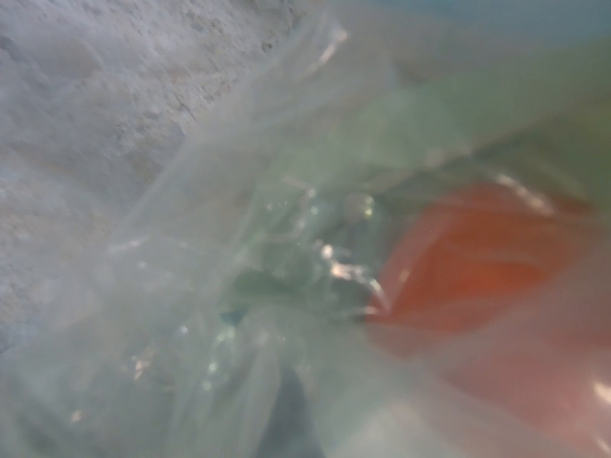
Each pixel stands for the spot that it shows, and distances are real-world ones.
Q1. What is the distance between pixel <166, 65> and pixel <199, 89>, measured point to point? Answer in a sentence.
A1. I get 1.2 centimeters.

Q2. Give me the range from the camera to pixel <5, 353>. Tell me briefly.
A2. About 6.8 centimeters from the camera.

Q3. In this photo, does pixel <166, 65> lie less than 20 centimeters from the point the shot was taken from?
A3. Yes

